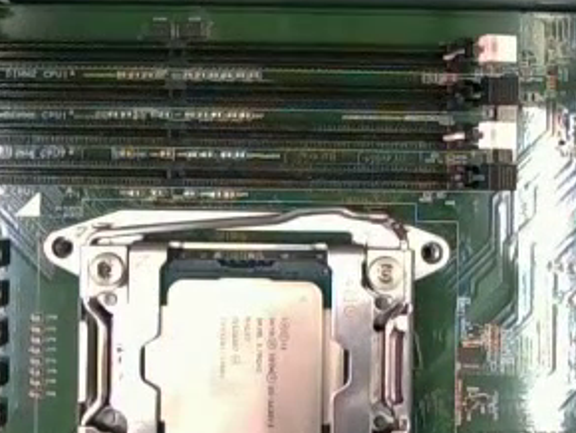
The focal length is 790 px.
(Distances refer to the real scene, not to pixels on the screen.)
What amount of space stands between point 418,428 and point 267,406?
4.0cm

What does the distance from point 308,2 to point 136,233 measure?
73mm

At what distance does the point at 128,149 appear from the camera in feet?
0.654

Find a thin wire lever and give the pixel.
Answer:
(243,223)

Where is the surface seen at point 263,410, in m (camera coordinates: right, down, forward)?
(-0.006, 0.047, 0.195)

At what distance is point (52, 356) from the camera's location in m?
0.202

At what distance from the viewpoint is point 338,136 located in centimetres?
19.9

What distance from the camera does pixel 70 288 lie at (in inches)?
7.93

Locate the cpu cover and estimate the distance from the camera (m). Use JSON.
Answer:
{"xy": [106, 362], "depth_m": 0.198}

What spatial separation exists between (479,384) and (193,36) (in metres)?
0.115

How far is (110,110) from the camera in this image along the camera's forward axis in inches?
7.82

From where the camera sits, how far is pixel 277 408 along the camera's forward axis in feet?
0.640

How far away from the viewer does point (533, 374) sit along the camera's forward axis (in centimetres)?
20.4

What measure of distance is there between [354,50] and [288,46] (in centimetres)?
1.7

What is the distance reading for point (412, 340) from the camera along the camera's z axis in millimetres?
201

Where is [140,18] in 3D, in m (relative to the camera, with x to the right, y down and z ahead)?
(-0.038, -0.051, 0.199)
